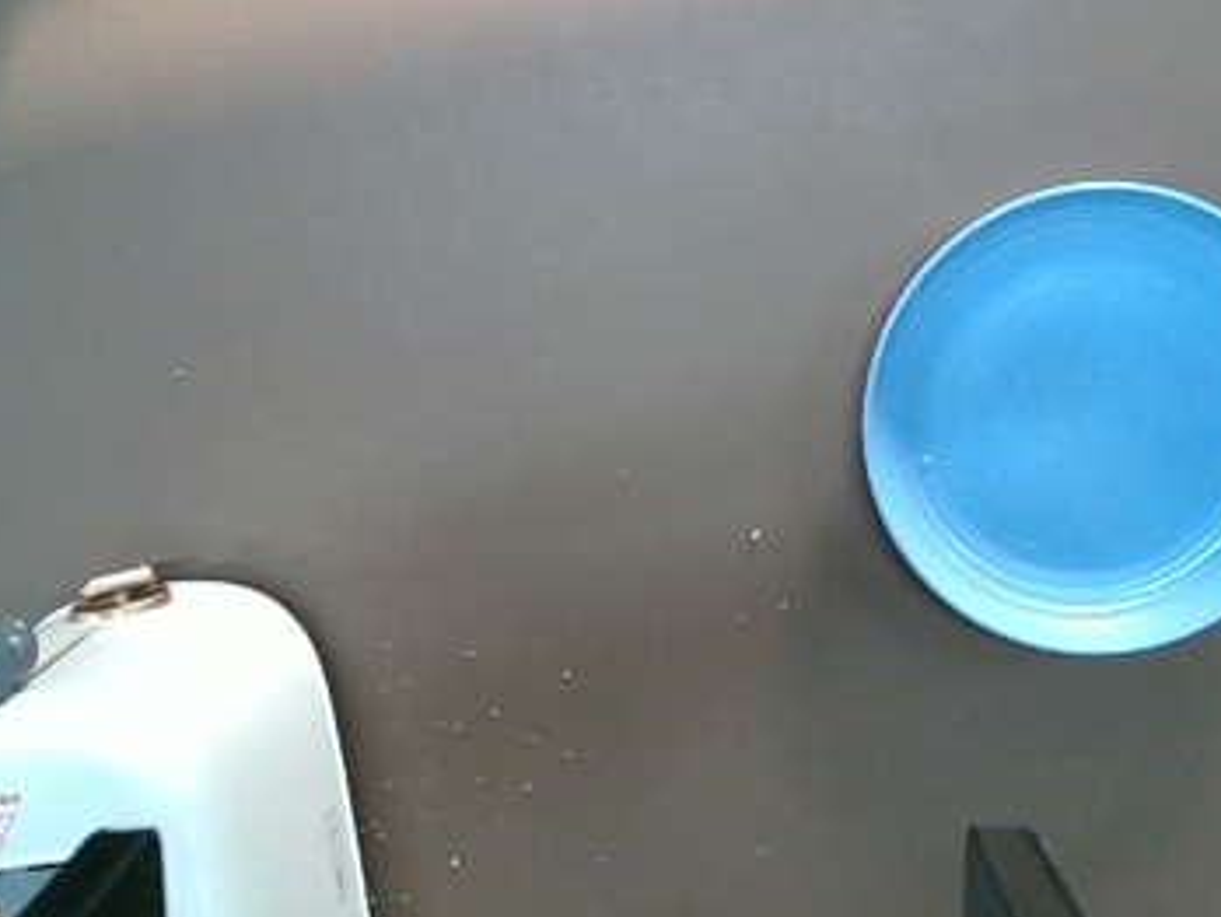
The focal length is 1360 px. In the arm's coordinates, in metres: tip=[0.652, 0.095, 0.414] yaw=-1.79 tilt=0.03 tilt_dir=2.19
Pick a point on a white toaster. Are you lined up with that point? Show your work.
White toaster: at (166, 712)
Spot straight below the gripper: (651, 381)
Offset right in the image ≈ -0.161 m
Offset up in the image ≈ -0.088 m
Image right, in the arm's axes = (cos(yaw), sin(yaw)) = (cos(-1.79), sin(-1.79)) = (-0.217, -0.976)
Image up, in the arm's axes = (-sin(yaw), cos(yaw)) = (0.976, -0.217)
Move = offset right * image right + offset up * image up = -0.161 * (-0.217, -0.976) + (-0.088) * (0.976, -0.217) = (-0.051, 0.176) m
New position = tip + move = (0.652, 0.095) + (-0.051, 0.176) = (0.601, 0.271) m
Length of the move = sqrt((-0.051)^2 + 0.176^2) = 0.183 m
Lined up (within 0.02 m)? 0.183 >= 0.02, so no
